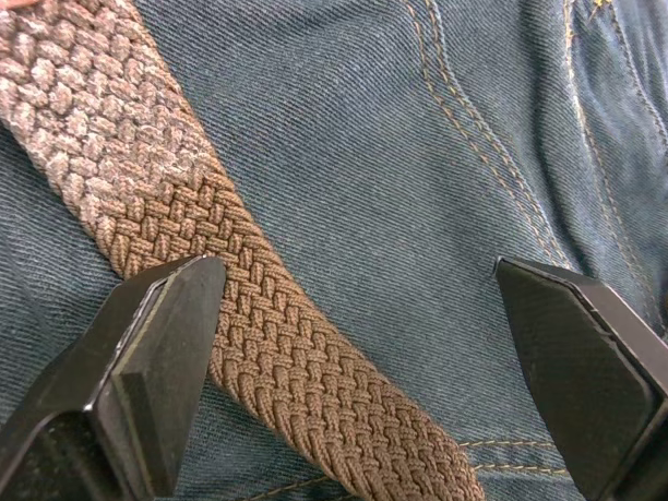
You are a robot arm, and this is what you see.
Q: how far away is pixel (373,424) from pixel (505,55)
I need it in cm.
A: 11.7 cm
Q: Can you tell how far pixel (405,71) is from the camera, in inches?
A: 4.9 in
